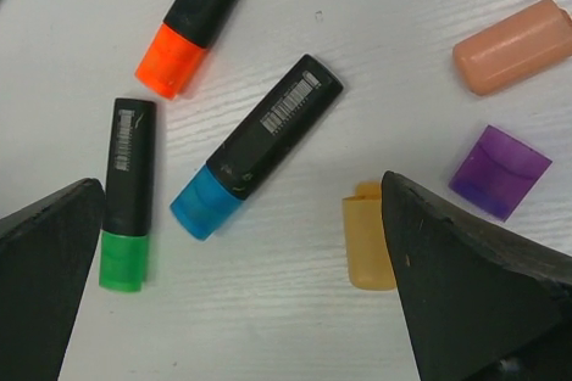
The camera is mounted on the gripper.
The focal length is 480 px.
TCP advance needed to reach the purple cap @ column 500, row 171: 26 millimeters.
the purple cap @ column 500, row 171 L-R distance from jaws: 101 millimeters right.
